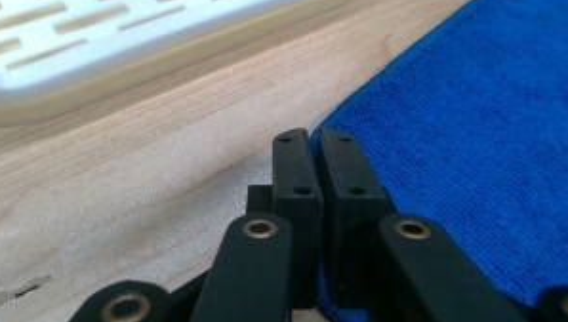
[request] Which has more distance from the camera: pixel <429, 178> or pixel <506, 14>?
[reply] pixel <506, 14>
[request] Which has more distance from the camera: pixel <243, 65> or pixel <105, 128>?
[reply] pixel <243, 65>
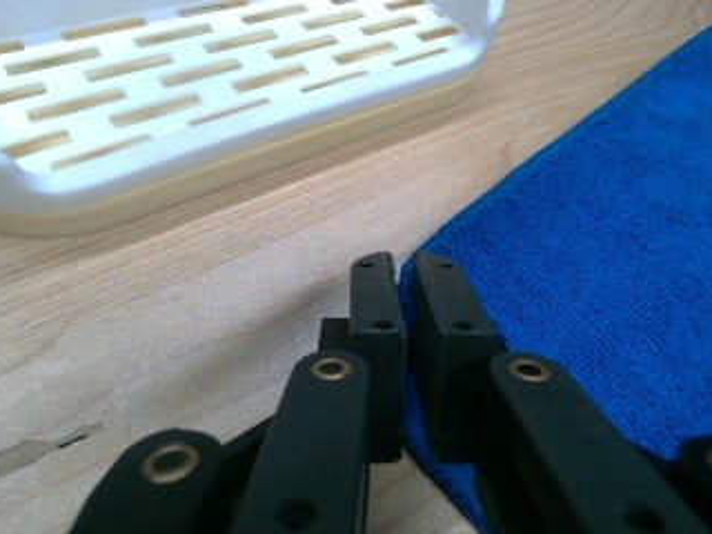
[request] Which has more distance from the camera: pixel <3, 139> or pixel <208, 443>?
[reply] pixel <3, 139>
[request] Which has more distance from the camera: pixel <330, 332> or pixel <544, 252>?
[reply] pixel <544, 252>
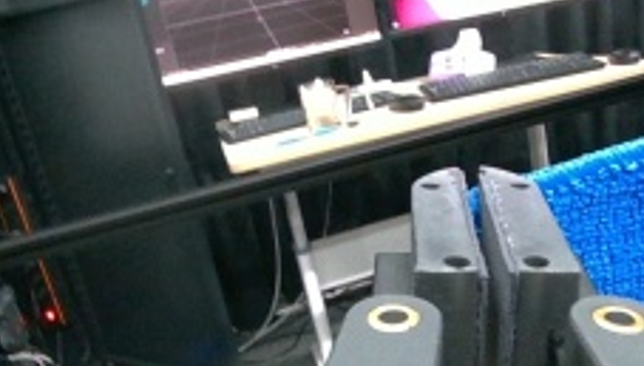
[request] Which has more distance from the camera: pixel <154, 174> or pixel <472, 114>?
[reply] pixel <154, 174>
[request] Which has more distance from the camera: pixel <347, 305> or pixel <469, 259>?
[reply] pixel <347, 305>
